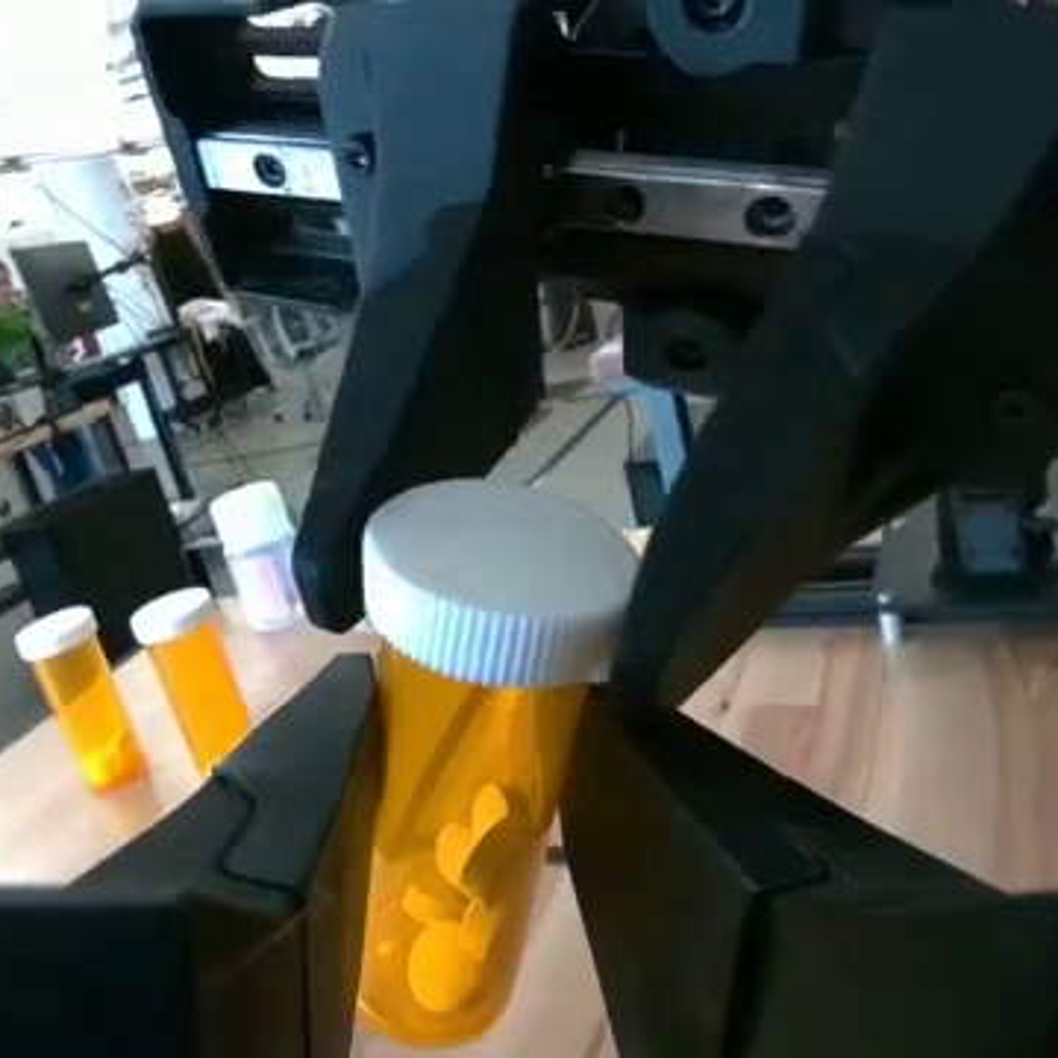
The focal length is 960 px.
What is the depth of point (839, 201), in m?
0.086
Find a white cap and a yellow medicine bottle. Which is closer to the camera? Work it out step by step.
White cap: at (495, 562), depth ~ 8.9 cm
Yellow medicine bottle: at (57, 645), depth ~ 32.2 cm
Depths: 8.9 < 32.2
Answer: white cap
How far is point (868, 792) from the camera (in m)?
0.437
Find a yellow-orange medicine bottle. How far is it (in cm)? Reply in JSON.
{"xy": [174, 621], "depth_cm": 30.1}
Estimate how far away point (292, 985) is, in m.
0.052
